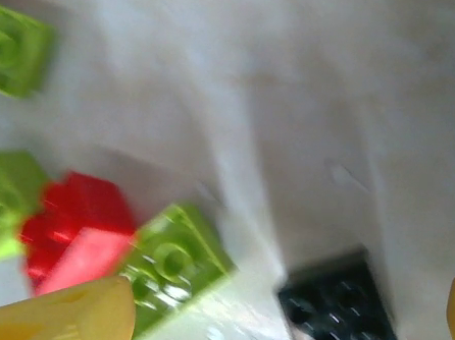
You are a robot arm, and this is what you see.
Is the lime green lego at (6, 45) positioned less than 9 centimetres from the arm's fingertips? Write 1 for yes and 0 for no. 0
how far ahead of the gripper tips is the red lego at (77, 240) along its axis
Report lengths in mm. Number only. 36
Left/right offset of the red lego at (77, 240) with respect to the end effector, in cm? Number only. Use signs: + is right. -7.0
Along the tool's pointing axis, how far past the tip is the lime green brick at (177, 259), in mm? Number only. 42
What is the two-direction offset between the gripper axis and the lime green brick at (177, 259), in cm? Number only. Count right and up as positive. [-4.0, -2.6]
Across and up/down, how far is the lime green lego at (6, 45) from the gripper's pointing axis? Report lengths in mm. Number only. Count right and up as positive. [-111, 40]
